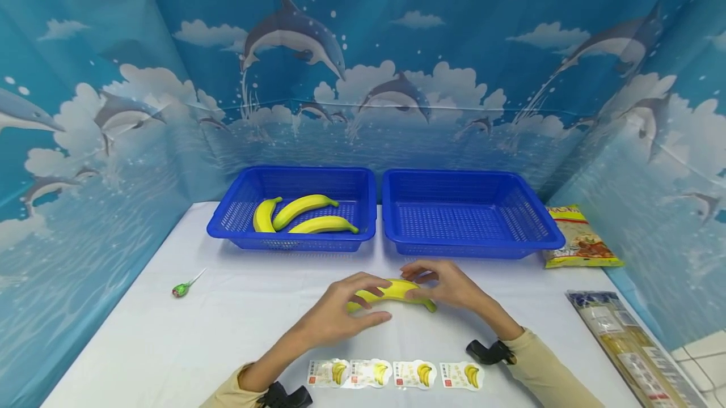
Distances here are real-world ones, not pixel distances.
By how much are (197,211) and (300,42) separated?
1.775ft

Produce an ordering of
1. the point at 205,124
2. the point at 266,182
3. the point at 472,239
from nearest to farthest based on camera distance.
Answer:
the point at 205,124 → the point at 472,239 → the point at 266,182

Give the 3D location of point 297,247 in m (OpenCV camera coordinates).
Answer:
(-0.131, 0.113, 0.629)

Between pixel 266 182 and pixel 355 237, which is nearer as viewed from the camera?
pixel 355 237

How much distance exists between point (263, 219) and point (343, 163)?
0.851ft

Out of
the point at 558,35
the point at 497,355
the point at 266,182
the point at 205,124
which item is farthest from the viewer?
the point at 266,182

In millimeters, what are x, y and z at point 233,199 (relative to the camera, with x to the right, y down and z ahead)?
(-283, -10, 640)

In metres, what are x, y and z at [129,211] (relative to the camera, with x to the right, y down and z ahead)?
(-0.454, 0.018, 0.548)

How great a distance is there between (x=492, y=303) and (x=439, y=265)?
0.100 metres

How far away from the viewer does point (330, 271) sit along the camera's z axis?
60.0 cm

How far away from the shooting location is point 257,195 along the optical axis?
72.9 cm

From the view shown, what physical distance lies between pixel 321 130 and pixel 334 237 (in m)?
0.275

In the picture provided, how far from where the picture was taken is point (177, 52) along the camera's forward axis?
483mm

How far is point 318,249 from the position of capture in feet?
2.063

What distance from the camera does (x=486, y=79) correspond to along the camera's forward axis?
518mm

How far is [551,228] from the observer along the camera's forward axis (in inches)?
21.15

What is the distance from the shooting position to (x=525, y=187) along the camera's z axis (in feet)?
2.097

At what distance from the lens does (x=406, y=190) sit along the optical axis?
2.397 feet

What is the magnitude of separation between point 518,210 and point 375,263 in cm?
37.4

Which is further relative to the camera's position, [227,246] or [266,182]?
[266,182]

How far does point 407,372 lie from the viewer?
1.447 ft

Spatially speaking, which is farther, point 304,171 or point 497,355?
point 304,171

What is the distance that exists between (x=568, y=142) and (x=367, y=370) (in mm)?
673
